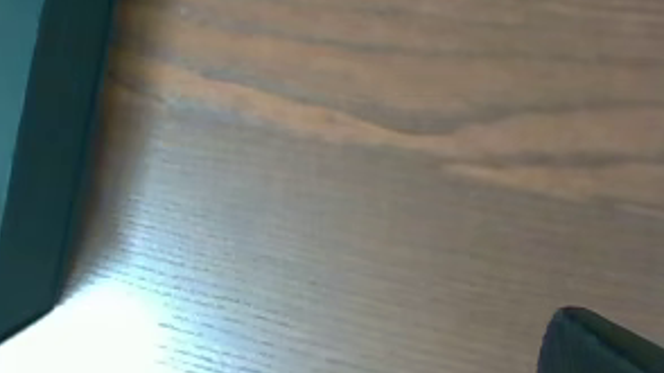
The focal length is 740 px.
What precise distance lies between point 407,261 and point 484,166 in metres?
0.057

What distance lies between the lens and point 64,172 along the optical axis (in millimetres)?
351

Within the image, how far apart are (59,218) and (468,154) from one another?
20.2cm

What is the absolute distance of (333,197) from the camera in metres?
0.370

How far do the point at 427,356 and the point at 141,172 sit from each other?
16.5cm

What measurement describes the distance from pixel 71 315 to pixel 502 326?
0.703 ft

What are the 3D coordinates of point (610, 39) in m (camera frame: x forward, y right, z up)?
(0.357, 0.123, 0.068)

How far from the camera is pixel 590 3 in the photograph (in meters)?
0.356

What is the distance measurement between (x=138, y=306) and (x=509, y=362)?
180 millimetres

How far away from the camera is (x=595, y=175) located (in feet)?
1.194

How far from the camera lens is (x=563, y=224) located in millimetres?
367

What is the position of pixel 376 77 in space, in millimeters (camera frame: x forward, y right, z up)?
(363, 20, 53)

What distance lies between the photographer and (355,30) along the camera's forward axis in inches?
14.20

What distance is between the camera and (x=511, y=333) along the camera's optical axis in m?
0.373

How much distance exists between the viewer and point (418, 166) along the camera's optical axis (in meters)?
0.366

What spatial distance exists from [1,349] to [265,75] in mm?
208

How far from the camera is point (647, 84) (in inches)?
14.13

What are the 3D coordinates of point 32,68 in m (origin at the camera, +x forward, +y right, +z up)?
(0.292, -0.126, 0.049)
